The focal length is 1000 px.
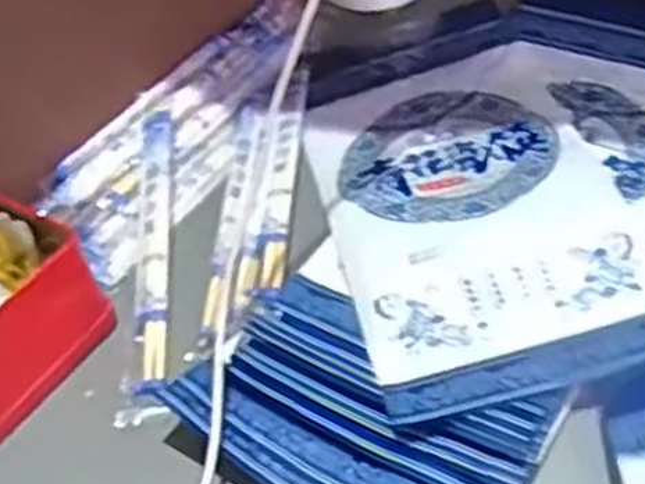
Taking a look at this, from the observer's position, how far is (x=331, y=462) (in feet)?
1.451

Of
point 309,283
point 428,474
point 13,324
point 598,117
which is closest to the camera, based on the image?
point 428,474

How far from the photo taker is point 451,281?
0.494 meters

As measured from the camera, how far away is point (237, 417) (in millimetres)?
455

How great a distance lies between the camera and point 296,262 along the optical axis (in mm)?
535

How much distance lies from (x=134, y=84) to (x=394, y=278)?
9.11 inches

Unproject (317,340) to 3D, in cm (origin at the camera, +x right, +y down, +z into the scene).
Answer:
(-0.2, 4.8, 48.6)

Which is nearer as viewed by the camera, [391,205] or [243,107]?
[391,205]

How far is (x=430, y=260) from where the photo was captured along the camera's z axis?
50.3 centimetres

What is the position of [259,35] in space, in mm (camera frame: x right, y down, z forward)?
(-42, -137, 663)

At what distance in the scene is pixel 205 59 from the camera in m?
0.647

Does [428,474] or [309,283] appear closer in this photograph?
[428,474]

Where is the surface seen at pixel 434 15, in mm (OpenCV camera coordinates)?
(81, -163, 716)

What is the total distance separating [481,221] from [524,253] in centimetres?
3.1

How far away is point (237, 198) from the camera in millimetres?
575

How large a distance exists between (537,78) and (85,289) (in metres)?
0.295

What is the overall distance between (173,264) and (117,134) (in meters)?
0.111

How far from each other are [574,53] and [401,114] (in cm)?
11.4

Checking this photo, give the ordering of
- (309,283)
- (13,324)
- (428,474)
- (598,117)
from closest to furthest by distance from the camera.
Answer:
(428,474) < (13,324) < (309,283) < (598,117)

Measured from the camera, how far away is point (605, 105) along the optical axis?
0.584 meters

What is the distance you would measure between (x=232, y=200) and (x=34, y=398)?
15.5 centimetres

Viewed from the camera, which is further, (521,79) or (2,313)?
(521,79)

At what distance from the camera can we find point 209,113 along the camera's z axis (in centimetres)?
62.8
